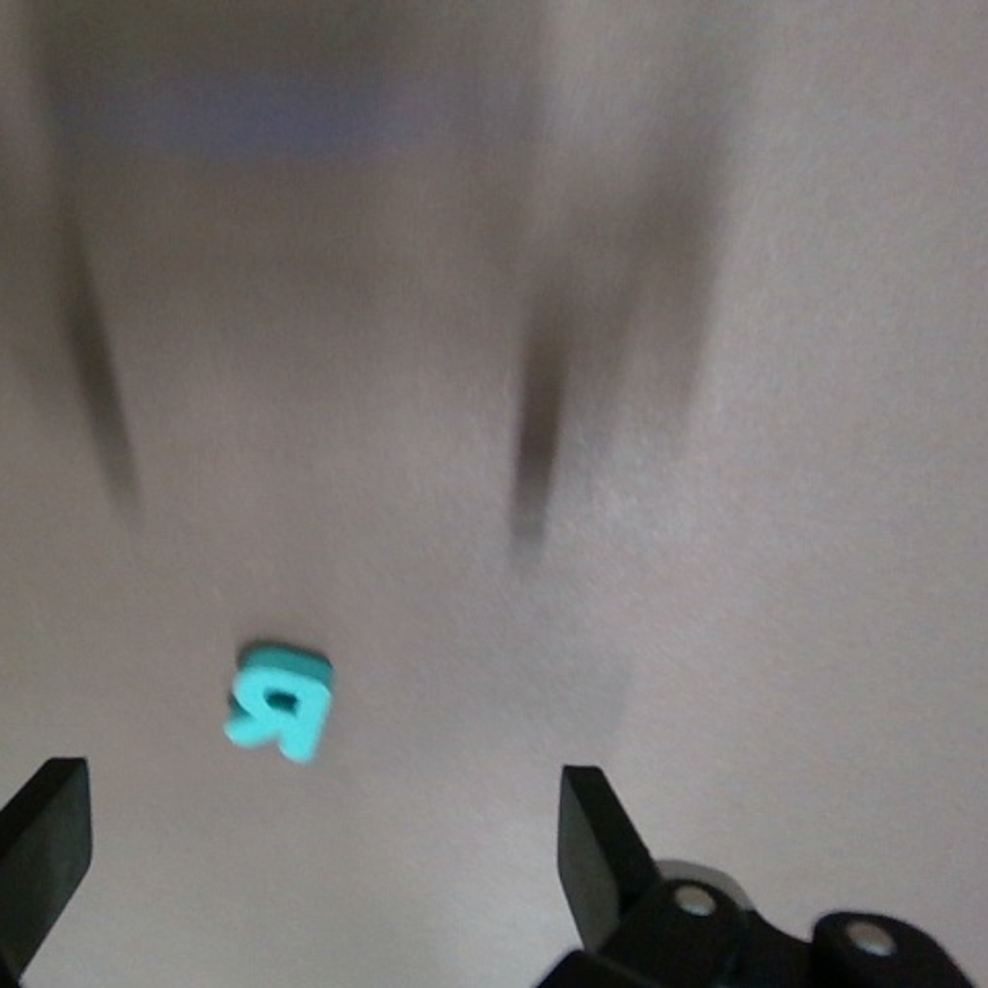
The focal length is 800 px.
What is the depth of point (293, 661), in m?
0.21
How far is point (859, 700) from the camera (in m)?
0.20
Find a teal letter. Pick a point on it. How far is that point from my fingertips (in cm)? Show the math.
Where the fingertips would meet: pixel (326, 804), depth: about 16.4 cm
Teal letter: pixel (280, 684), depth: about 21.3 cm
Ahead = object depth - fingertip depth = 21.3 - 16.4 = 4.9 cm
Right of the fingertips: about -1.5 cm
Down from the fingertips: about -1.4 cm
Total distance = sqrt(ahead^2 + right^2 + down^2) = sqrt(4.9^2 + (-1.5)^2 + (-1.4)^2) = 5.3 cm
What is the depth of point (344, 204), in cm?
14.8
